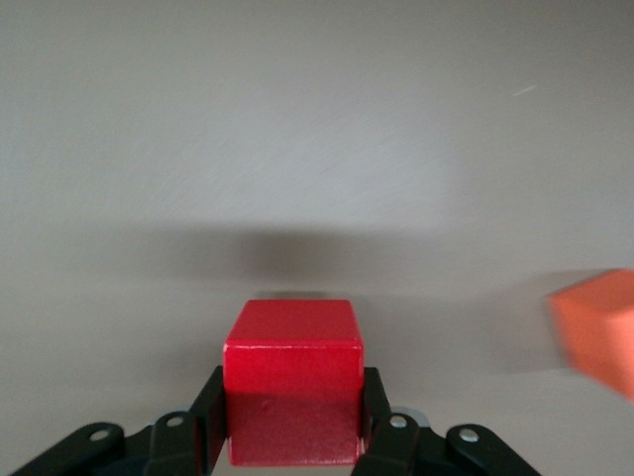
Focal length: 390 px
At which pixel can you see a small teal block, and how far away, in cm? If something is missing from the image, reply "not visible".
not visible
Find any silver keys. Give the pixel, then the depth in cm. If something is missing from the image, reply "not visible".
not visible
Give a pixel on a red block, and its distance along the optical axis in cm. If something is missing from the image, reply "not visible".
(294, 395), 14.0cm
